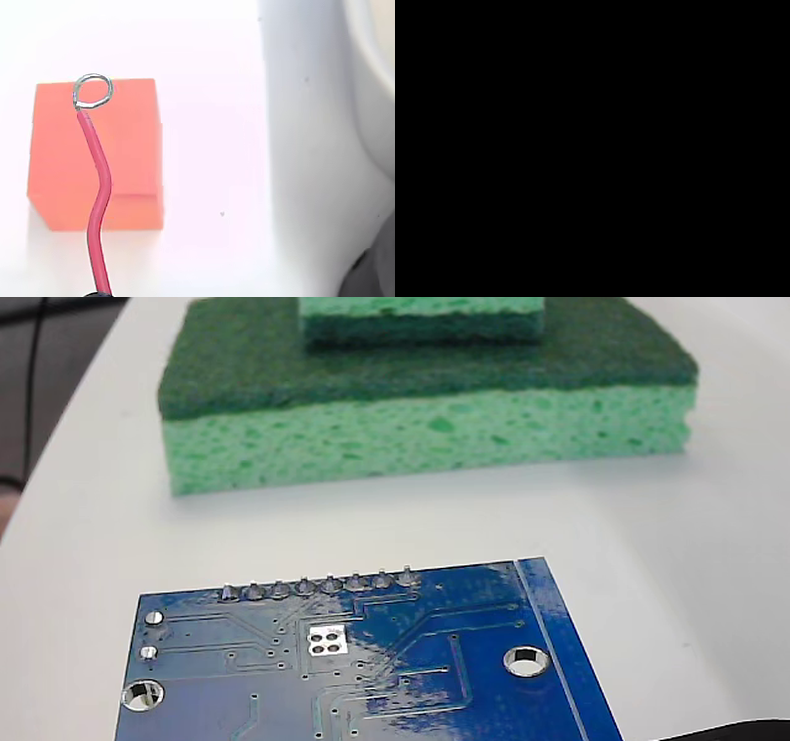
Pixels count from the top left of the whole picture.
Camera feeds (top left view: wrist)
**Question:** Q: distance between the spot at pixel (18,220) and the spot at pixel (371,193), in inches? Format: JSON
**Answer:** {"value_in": 6.3}

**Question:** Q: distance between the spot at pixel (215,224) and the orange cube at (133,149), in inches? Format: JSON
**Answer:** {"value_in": 2.3}

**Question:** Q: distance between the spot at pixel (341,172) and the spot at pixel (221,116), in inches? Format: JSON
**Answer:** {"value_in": 2.4}

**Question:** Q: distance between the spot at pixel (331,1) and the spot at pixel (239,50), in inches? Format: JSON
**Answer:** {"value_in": 2.4}

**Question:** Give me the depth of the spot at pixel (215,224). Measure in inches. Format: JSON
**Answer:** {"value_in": 11.5}

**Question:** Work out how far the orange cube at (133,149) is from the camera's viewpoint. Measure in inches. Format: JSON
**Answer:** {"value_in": 10.0}

